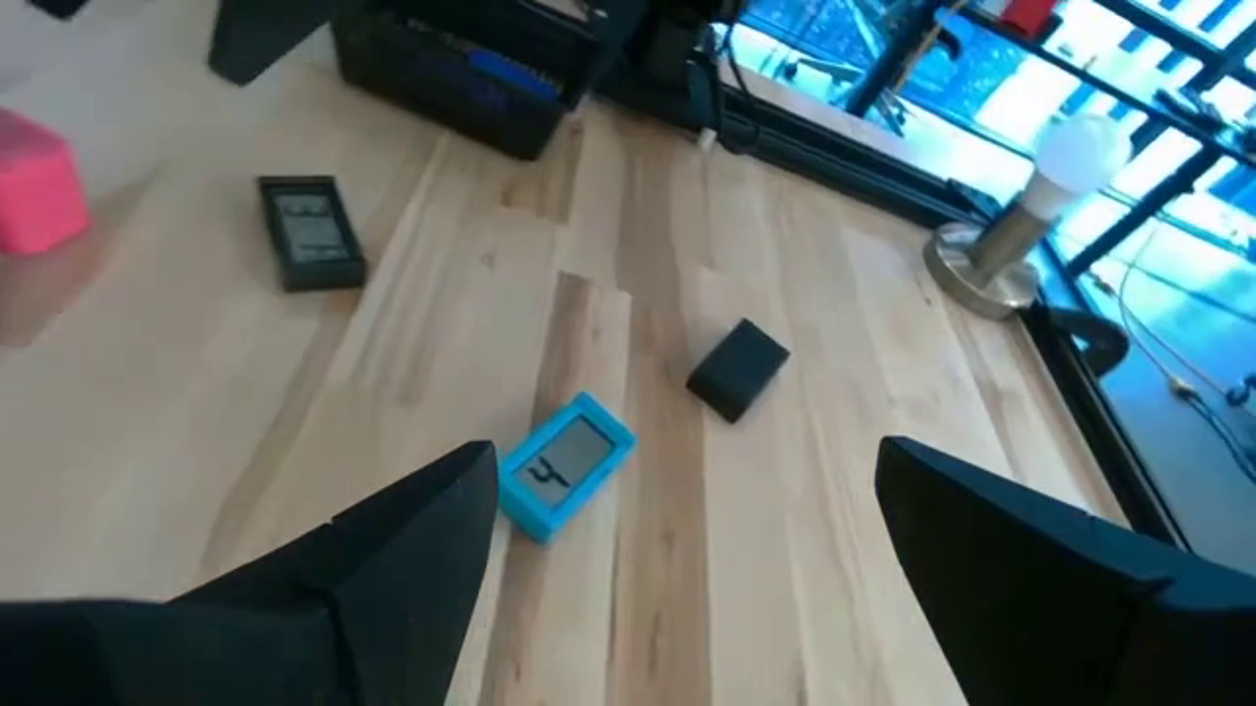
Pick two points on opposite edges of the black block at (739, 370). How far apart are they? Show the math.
True span ≈ 3.4 cm
Edges: (713, 349), (762, 389)
Apparent span = √((762 - 713)² + (389 - 349)²) = 63 px
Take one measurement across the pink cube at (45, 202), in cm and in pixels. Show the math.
True span ≈ 4.6 cm
Edges: (45, 128), (45, 250)
Apparent span = 250 - 128 = 122 px
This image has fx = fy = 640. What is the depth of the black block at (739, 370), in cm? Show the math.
Depth = focal length × true span / apparent span = 640 × 3.4 / 63 = 34.5 cm
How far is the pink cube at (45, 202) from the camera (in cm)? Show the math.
Depth = focal length × true span / apparent span = 640 × 4.6 / 122 = 24.1 cm
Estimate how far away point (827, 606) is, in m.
0.290
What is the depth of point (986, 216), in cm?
62.3
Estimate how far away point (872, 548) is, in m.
0.323
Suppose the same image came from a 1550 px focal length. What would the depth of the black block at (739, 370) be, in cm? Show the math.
Depth = focal length × true span / apparent span = 1550 × 3.4 / 63 = 83.7 cm
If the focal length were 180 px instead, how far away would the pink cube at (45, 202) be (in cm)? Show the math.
Depth = focal length × true span / apparent span = 180 × 4.6 / 122 = 6.8 cm
